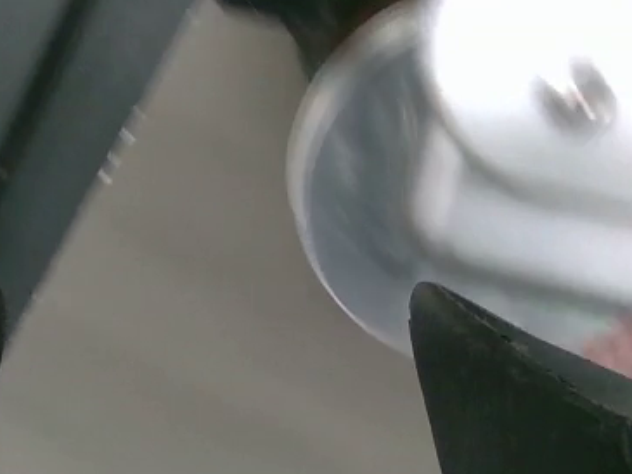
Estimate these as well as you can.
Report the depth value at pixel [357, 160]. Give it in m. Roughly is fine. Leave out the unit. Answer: 0.15
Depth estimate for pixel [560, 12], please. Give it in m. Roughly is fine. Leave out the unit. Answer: 0.07
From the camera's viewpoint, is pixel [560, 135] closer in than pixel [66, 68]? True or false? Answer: true
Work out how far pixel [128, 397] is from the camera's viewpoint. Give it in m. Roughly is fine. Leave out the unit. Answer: 0.30
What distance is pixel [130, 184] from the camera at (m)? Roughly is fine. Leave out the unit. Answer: 0.26
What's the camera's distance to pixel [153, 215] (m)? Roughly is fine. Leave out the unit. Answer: 0.26
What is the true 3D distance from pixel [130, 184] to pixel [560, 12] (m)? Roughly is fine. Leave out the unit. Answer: 0.22
